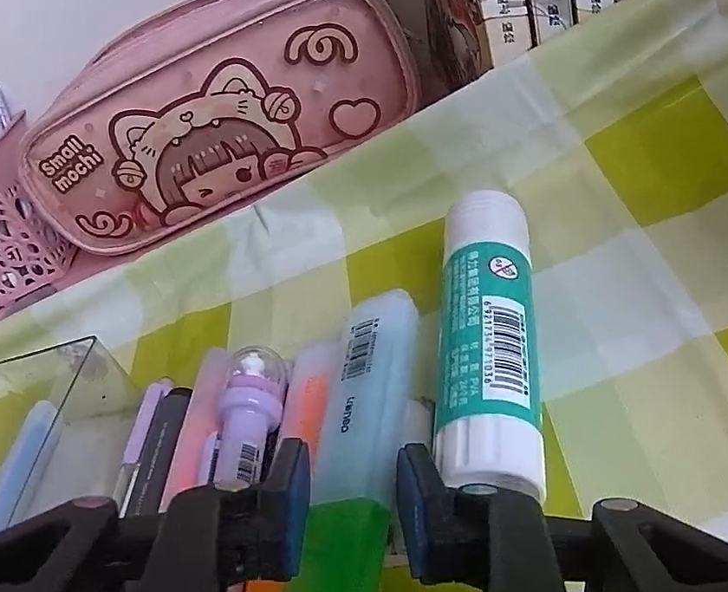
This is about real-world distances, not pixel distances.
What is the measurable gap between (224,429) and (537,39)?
18.0 cm

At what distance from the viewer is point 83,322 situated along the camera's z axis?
0.314 metres

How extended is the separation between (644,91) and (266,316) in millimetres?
182

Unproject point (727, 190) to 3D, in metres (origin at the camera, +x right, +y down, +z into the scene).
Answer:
(0.134, -0.039, 0.210)

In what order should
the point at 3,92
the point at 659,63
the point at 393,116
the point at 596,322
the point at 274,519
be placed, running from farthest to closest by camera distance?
the point at 3,92, the point at 393,116, the point at 659,63, the point at 596,322, the point at 274,519

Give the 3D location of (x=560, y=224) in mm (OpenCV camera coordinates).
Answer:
(74, -27, 236)

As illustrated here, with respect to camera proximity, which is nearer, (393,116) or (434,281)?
(434,281)

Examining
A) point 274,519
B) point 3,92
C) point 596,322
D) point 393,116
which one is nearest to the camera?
point 274,519

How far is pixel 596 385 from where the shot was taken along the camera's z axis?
18.1 centimetres

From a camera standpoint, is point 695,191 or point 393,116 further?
point 393,116

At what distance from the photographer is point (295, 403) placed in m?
0.202

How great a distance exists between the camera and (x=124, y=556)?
0.080m

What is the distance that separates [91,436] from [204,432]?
0.086 meters

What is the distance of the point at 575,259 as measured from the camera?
0.724 feet

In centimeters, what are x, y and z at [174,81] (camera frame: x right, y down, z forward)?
(-9.4, -10.8, 30.3)

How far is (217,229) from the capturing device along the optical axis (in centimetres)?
31.2

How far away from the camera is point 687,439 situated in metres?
0.155

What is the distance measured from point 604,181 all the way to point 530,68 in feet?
0.174

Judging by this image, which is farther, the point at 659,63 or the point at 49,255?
the point at 49,255

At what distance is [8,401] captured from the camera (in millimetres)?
315

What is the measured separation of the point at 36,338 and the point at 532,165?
0.262 meters

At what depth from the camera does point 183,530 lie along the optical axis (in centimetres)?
7.9

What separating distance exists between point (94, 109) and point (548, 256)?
23.7cm
